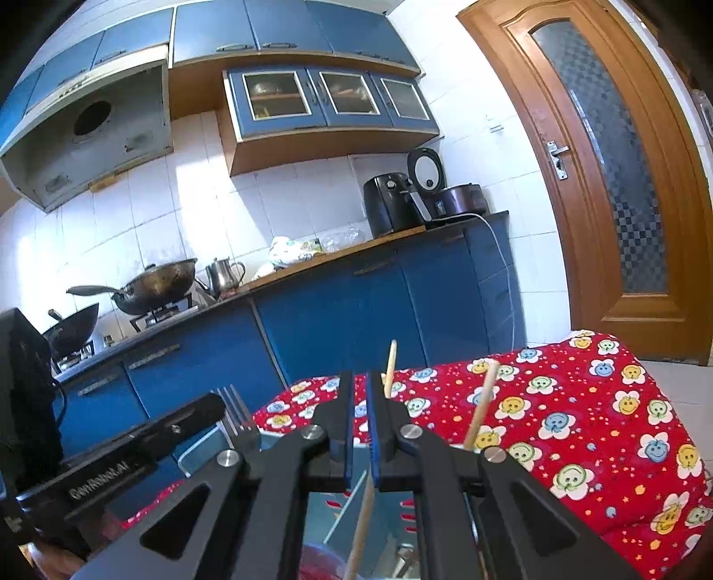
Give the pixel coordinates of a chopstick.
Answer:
(390, 367)

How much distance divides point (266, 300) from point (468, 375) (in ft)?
1.638

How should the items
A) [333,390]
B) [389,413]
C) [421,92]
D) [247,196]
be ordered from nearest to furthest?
[389,413] → [333,390] → [247,196] → [421,92]

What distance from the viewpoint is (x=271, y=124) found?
32.00 inches

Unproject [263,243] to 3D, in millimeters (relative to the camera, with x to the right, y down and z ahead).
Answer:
(-412, -292, 1127)

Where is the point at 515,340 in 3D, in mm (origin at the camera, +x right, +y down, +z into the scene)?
(844, 163, 1277)

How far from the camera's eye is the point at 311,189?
48.38 inches

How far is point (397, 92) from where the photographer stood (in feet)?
3.636

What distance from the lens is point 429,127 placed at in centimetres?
121.9

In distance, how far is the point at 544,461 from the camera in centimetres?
16.2

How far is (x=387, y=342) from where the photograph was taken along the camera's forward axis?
2.756 feet

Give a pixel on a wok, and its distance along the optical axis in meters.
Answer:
(156, 285), 0.632 meters

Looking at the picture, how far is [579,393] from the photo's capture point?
0.212m

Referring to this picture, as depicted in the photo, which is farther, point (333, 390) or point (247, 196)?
point (247, 196)

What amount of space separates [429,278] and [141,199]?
124.4 centimetres

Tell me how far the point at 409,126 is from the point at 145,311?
1.397 metres

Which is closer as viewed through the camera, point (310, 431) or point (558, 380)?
point (310, 431)

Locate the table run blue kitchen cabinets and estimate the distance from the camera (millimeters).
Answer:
(356, 321), 781 millimeters

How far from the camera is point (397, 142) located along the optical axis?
1.279 meters

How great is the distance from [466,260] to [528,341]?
0.723 metres
